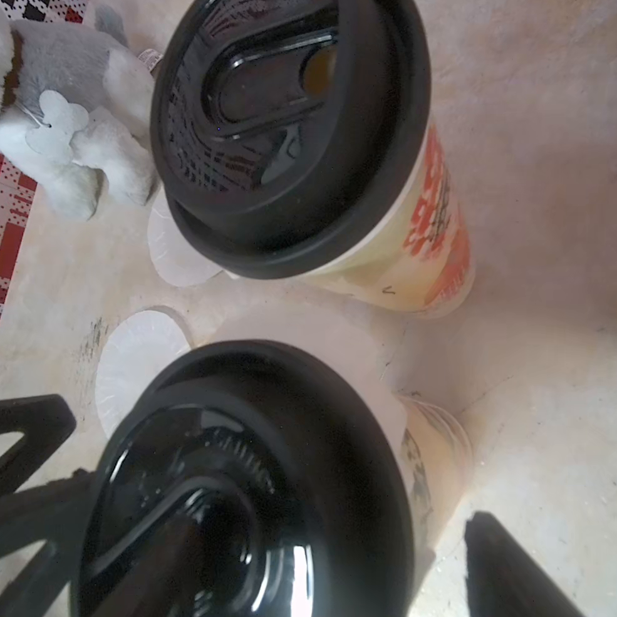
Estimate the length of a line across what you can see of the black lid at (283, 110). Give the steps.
True size ≈ 7.9 cm
Endpoints: (151, 110), (428, 110)
Size in the image = 428 - 151 = 277 px
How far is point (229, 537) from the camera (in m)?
0.09
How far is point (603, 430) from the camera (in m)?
0.21
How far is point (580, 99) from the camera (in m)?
0.24
